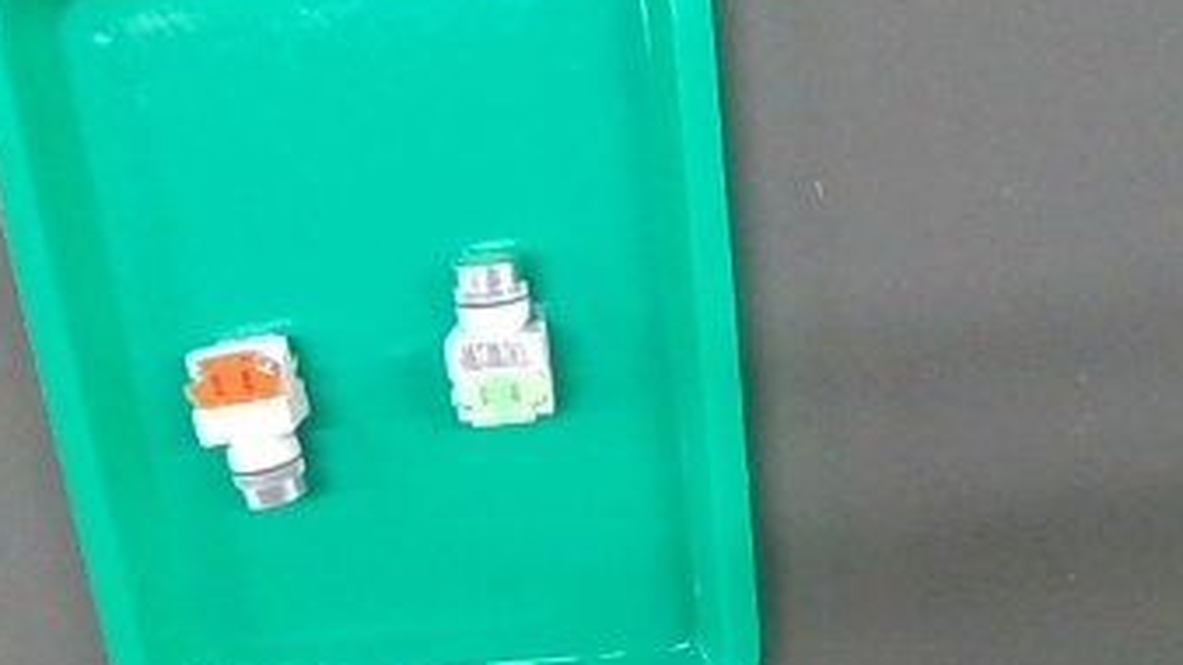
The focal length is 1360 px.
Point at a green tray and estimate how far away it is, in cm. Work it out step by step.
Position in the image: (260, 110)
Opposite edges: (37, 355), (734, 291)
Span in the image = √((734 − 37)² + (355 − 291)²) = 700 px
True span ≈ 26.2 cm
Depth = focal length × true span ÷ span in the image = 1360 × 26.2 ÷ 700 = 50.9 cm
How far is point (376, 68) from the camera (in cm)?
50.4
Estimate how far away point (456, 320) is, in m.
0.534
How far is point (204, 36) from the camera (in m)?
0.499
